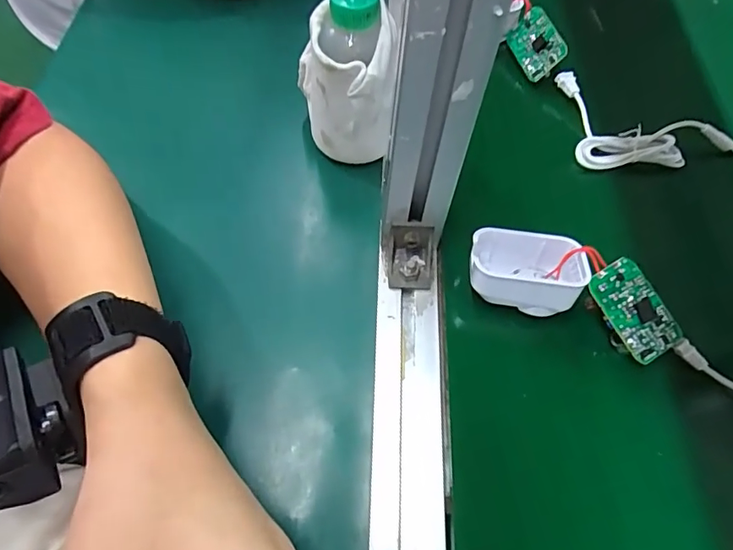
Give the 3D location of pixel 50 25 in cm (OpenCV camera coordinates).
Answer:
(-40.9, -32.2, 63.1)

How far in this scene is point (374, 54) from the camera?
0.303m

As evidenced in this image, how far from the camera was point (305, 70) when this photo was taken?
0.357 meters

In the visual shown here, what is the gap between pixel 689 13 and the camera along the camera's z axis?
53.2 cm

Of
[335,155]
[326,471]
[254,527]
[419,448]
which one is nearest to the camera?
[254,527]

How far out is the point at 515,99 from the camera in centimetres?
47.6

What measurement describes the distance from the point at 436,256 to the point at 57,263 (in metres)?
0.229

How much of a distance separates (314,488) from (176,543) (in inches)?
4.83

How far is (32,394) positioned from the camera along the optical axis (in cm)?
20.2

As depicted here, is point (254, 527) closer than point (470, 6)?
Yes

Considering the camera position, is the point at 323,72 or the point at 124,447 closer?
the point at 124,447

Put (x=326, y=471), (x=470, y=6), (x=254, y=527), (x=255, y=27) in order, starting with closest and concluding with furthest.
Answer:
(x=254, y=527) → (x=470, y=6) → (x=326, y=471) → (x=255, y=27)

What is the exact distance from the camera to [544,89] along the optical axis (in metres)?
0.448

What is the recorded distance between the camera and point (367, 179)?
1.238 feet

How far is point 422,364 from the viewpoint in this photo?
0.316m

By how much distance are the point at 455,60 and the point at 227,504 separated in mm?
199

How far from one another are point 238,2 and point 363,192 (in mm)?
269

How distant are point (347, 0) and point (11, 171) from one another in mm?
209

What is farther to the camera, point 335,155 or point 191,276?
point 335,155

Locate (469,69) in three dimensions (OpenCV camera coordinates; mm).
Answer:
(46, -91, 218)

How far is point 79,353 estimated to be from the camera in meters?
0.193

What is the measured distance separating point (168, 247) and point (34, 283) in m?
0.092

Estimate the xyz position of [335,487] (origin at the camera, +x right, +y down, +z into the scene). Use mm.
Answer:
(-17, 116, 268)
